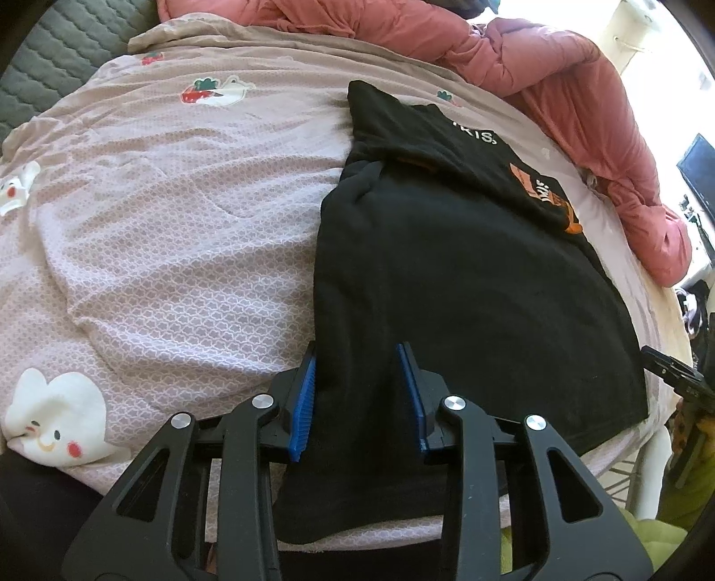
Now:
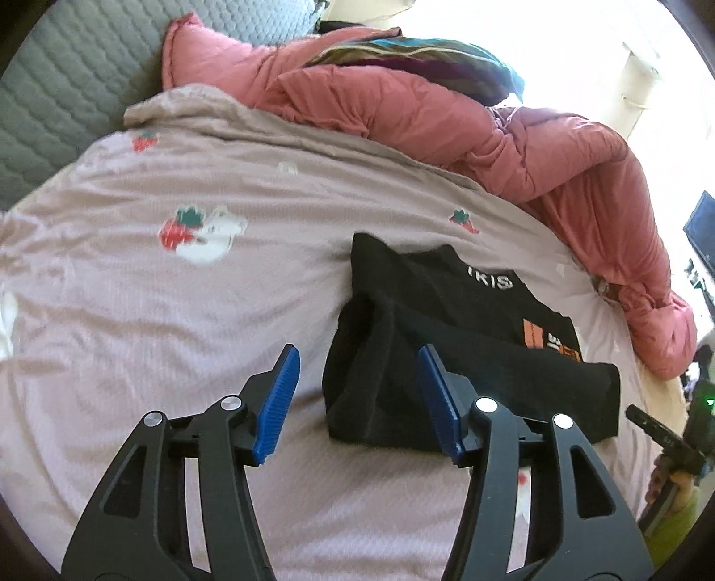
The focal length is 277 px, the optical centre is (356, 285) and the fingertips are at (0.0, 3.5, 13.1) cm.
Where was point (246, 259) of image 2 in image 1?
[257, 101]
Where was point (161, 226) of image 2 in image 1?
[181, 92]
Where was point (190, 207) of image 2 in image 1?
[205, 78]
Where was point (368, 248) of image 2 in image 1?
[362, 91]
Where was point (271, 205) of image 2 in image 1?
[276, 73]
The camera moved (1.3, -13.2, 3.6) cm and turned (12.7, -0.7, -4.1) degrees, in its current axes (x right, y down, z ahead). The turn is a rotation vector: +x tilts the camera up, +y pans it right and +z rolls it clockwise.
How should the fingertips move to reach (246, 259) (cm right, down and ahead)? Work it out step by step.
Same point in image 1: (257, 101)
Lens distortion: too large to triangulate
Estimated depth ≈ 25.4 cm
Right of the camera ≈ -10.8 cm
Down from the camera ≈ -2.5 cm
From the fingertips = (right, down, depth) − fingertips = (-10.8, -2.5, 25.4) − (0.0, 3.5, 13.1) = (-10.8, -6.0, 12.3) cm
Between the fingers? no
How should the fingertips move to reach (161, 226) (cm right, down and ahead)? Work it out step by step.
Same point in image 1: (181, 92)
Lens distortion: too large to triangulate
Estimated depth ≈ 23.6 cm
Right of the camera ≈ -20.7 cm
Down from the camera ≈ -6.3 cm
From the fingertips = (right, down, depth) − fingertips = (-20.7, -6.3, 23.6) − (0.0, 3.5, 13.1) = (-20.7, -9.8, 10.5) cm
Between the fingers? no
